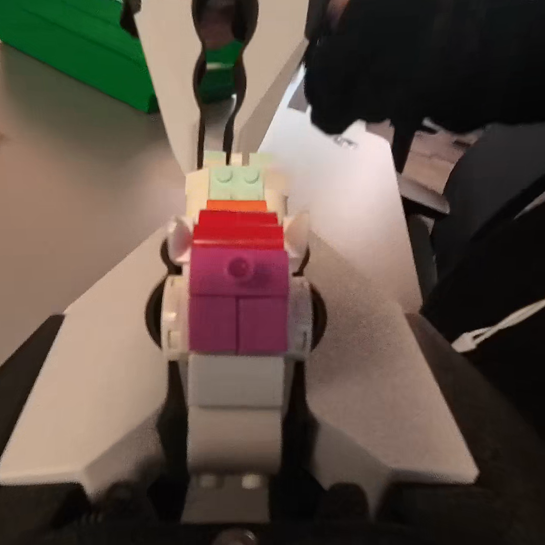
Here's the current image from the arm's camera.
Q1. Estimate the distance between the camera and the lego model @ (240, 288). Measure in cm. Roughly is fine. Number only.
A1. 7

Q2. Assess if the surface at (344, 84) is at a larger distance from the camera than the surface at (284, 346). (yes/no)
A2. Yes

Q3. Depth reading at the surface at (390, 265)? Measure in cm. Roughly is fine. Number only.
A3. 35

